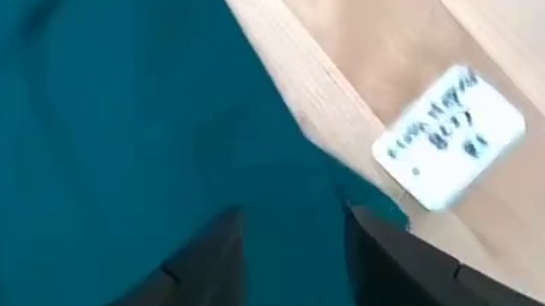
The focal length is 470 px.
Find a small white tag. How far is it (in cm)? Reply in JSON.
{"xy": [454, 130], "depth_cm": 18.0}
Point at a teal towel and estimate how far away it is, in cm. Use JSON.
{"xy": [79, 116], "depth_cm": 22.5}
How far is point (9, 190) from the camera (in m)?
0.236
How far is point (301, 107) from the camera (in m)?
0.198
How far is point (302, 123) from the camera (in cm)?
19.7
